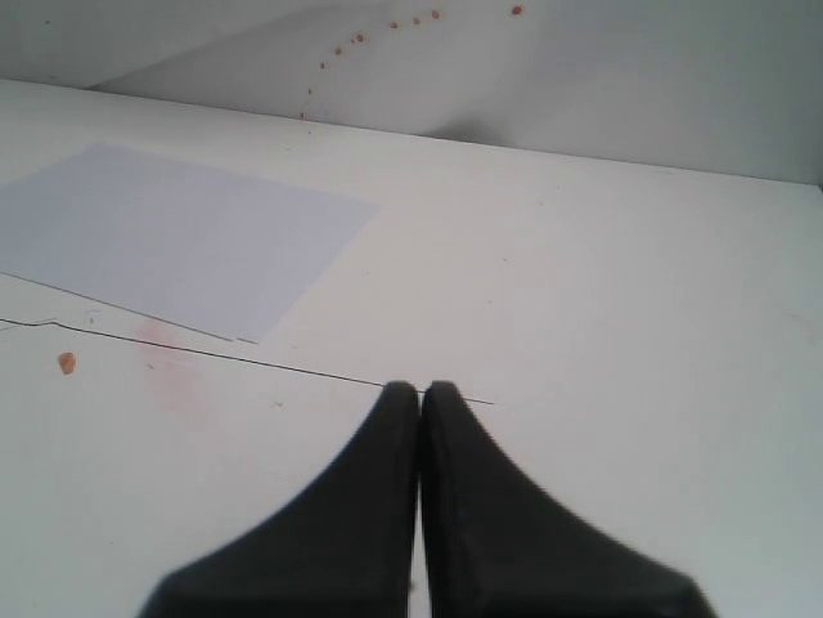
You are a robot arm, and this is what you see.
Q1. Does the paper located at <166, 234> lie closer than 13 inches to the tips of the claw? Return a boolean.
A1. False

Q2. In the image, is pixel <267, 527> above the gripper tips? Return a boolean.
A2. False

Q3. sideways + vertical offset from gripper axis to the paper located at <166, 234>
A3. Left: 7.5 inches, down: 2.6 inches

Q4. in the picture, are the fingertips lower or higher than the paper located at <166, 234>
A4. Lower

